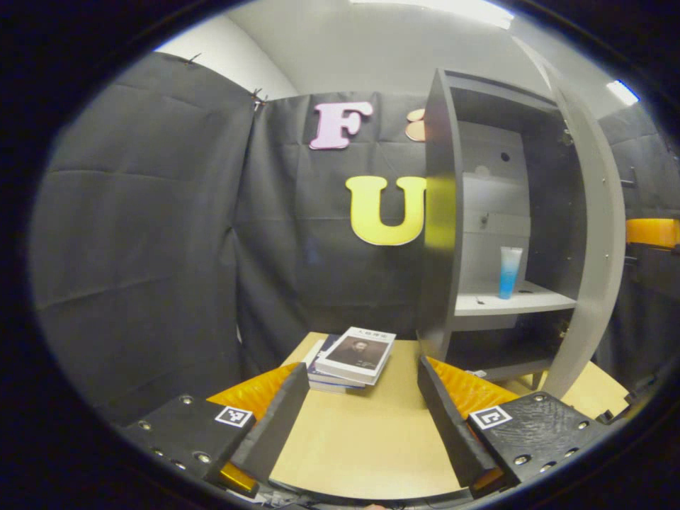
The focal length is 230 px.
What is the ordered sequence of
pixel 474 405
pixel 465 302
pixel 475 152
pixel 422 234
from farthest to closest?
pixel 422 234 > pixel 475 152 > pixel 465 302 > pixel 474 405

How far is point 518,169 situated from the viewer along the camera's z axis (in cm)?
56.9

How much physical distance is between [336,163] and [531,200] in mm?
839

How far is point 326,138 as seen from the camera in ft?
3.178

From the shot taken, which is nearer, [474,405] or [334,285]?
[474,405]

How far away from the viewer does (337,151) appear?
3.166 feet

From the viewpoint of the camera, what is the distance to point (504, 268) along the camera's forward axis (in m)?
0.432

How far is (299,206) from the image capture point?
0.959m

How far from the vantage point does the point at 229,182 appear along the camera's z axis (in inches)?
34.84

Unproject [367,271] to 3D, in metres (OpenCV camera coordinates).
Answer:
(0.118, 0.081, 0.955)

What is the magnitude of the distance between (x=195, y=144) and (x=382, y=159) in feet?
2.702

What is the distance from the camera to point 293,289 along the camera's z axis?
98.7cm

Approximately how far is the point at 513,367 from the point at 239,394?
64.3 centimetres

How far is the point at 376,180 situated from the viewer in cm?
93.8

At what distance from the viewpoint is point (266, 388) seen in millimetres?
108

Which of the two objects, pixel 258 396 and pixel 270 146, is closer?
pixel 258 396

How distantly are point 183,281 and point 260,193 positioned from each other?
0.527 metres

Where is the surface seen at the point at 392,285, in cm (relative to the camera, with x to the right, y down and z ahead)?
(22.3, 15.0, 93.8)

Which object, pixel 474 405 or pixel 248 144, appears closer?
pixel 474 405

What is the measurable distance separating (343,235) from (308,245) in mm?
164

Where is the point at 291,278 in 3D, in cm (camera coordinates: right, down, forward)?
(-21.4, 11.7, 97.4)

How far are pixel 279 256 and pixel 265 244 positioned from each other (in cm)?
8.1

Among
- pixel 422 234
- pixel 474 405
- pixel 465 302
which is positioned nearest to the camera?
pixel 474 405
